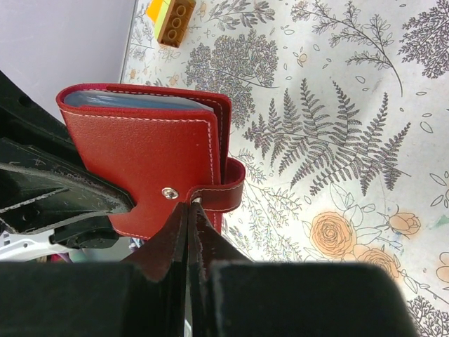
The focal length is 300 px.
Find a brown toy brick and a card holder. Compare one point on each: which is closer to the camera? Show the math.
Brown toy brick: at (177, 17), depth ≈ 40.3 cm
Card holder: at (153, 144), depth ≈ 13.4 cm
Depths: 13.4 < 40.3
Closer to the camera: card holder
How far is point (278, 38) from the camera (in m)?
0.295
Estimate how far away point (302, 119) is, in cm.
27.8
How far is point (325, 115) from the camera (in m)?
0.260
